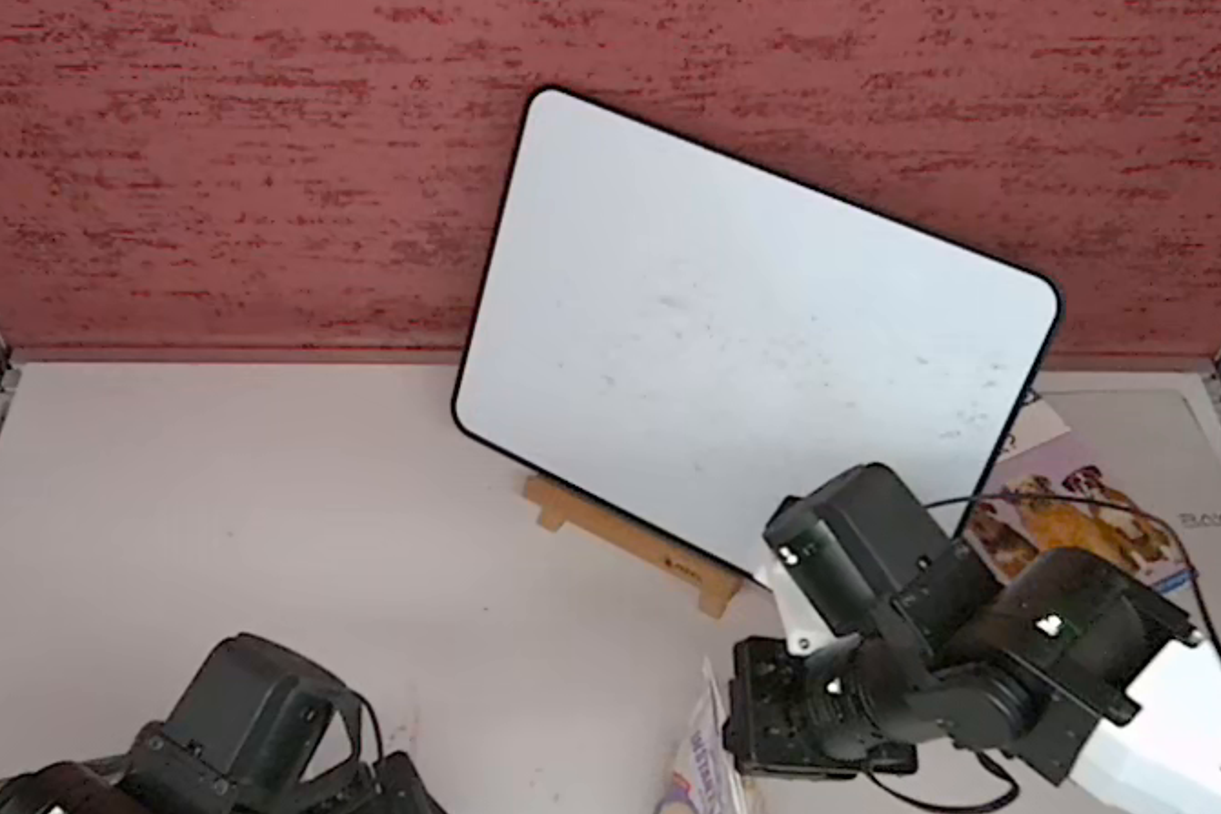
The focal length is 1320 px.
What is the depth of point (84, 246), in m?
1.179
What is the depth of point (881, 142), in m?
1.085
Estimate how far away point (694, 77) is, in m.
1.038
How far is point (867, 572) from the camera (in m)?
0.571
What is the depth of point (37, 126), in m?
1.079
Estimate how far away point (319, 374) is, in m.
1.246
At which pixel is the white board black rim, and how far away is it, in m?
(697, 339), 0.977 m
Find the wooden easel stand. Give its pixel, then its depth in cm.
(559, 508), 107.3 cm
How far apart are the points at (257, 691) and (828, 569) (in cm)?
25.4
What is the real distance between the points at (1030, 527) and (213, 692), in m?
0.757
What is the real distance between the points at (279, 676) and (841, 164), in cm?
73.7
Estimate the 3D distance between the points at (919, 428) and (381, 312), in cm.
54.3
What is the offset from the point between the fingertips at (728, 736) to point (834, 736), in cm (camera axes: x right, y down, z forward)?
3.5, -2.3, -12.1
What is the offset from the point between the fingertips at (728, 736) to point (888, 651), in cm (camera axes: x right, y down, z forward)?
5.1, -7.0, -16.2
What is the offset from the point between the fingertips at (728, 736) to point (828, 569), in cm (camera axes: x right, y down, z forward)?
2.1, -10.8, -17.4
